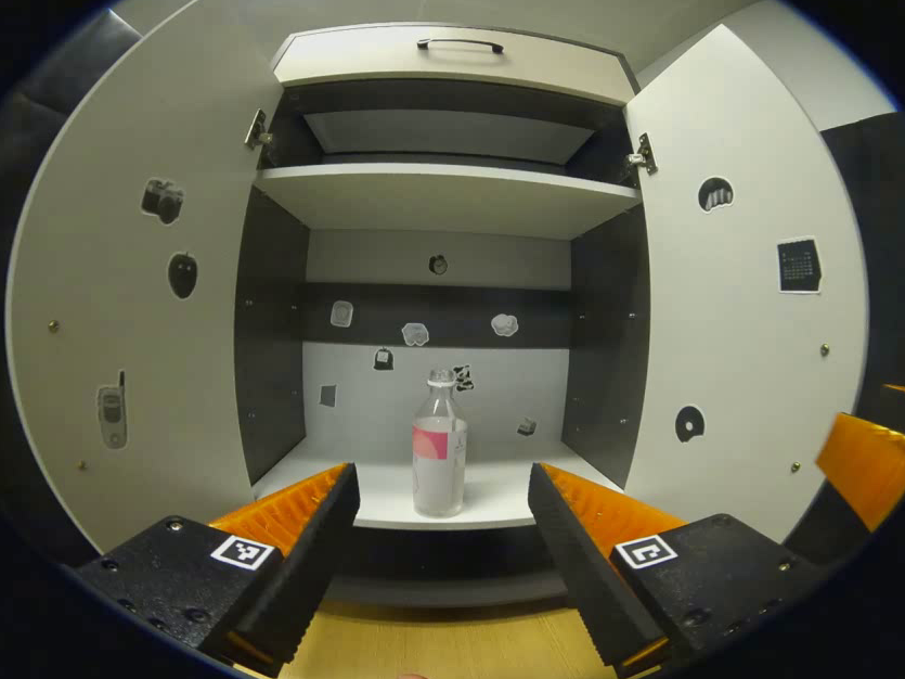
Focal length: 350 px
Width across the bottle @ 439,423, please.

Roughly 5.5 cm.

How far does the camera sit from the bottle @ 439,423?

Somewhere near 33.3 cm.

